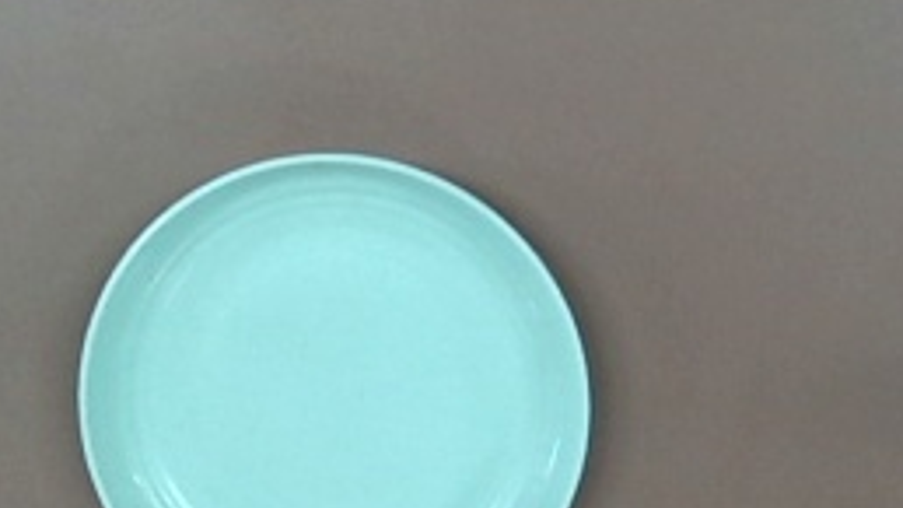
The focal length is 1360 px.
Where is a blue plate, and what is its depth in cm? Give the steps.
Pixel: (330, 366)
Edges: (82, 402), (589, 402)
Span in the image = 589 - 82 = 507 px
Real span ≈ 19.8 cm
Distance from the camera = focal length × real span / span in the image = 1360 × 19.8 / 507 = 53.1 cm
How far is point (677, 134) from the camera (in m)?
0.526
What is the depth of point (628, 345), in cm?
54.2
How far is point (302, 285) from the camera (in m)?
0.535
